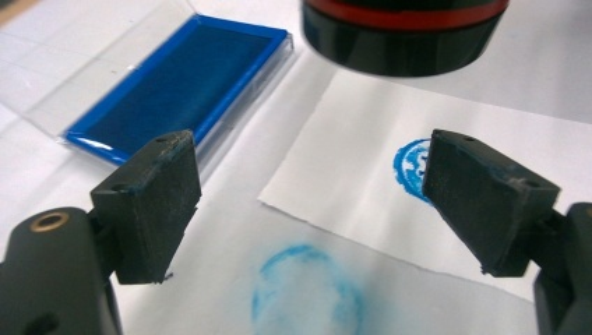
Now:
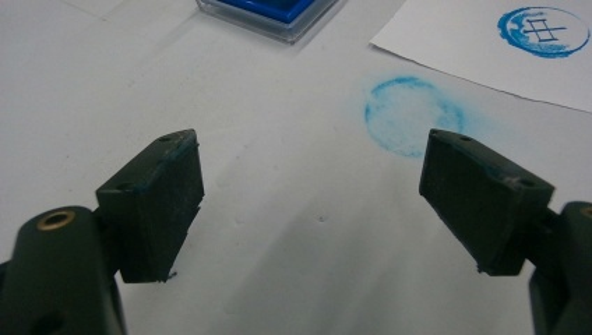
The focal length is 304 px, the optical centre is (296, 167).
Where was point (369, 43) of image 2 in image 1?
[258, 200]
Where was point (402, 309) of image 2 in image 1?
out of view
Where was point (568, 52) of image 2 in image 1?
hidden
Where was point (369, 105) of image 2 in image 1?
[257, 292]
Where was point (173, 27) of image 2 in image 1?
[43, 179]
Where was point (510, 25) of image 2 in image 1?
[405, 165]
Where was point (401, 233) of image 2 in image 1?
out of view
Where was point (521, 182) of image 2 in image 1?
on the gripper
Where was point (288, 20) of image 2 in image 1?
hidden
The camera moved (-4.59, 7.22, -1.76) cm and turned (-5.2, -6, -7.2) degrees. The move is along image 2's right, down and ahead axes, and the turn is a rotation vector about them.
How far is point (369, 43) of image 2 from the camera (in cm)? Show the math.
Match in image 1: (258, 200)
Lens distortion: small
With the camera's turn undone = (258, 200) rotated by (5.2, 6, 7.2) degrees = (288, 169)
Parallax in y = 169 − 43 = 126 px
Pixels from centre = 169 − 167 = 2 px
Depth = (focal length × move down − pixels from centre × move ahead) ÷ parallax = (304 × 7.22 − 2 × (-1.76)) ÷ 126 = (2194.88 − (-3.52)) ÷ 126 = 2198.4 ÷ 126 = 17.4 cm
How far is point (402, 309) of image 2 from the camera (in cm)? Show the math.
Match in image 1: out of view, so can't triangulate
Estimated depth ≈ 10.7 cm
